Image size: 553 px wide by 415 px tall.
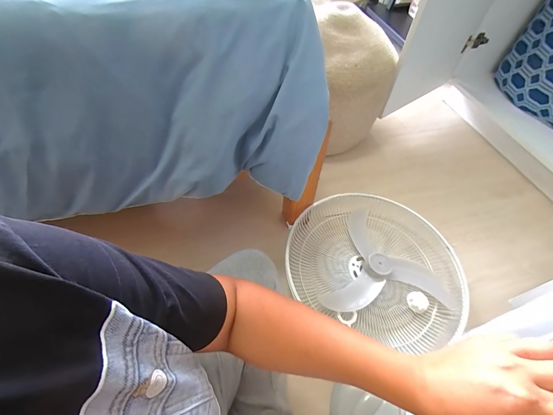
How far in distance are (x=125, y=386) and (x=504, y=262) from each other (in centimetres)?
96.3

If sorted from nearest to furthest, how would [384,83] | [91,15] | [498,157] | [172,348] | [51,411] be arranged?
[51,411]
[172,348]
[91,15]
[384,83]
[498,157]

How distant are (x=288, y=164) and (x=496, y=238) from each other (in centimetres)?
74.2

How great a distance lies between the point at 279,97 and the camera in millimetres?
448

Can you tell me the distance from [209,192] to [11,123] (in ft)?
0.963

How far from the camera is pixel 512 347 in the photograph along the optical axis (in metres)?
0.235

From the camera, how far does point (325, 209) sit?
2.716 ft

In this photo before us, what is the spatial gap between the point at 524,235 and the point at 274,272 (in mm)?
796

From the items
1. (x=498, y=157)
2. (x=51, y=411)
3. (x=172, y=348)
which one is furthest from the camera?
(x=498, y=157)

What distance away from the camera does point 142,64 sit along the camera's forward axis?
37.7cm

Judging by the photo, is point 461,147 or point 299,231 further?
point 461,147

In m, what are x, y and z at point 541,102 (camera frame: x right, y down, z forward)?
(0.896, -0.355, 0.932)

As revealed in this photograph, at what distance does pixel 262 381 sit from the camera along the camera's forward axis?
53.1cm

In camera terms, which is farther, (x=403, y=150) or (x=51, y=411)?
(x=403, y=150)

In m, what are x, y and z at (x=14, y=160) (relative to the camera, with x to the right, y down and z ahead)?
(-0.381, -0.069, 0.402)

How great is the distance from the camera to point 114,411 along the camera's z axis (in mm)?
177

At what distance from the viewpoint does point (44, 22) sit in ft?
1.096

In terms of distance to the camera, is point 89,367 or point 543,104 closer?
point 89,367

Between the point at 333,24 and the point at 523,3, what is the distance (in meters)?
0.741

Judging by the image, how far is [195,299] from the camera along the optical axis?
0.266 metres

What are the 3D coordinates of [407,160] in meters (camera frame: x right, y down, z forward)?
(0.488, -0.173, 1.024)

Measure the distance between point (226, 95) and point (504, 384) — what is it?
0.455 m

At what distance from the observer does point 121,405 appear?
182mm
